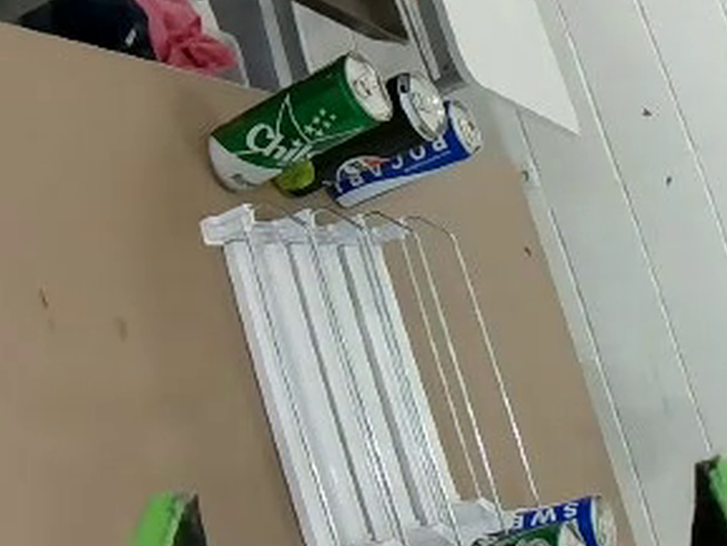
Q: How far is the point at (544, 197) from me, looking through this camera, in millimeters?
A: The depth is 2183mm.
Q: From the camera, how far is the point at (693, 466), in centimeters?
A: Looks like 202cm.
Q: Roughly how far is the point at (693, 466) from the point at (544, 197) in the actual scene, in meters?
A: approx 0.74m
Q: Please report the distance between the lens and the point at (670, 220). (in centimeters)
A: It's about 204cm away.
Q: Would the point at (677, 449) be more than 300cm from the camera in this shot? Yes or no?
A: No.
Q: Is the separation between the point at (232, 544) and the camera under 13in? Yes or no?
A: No.
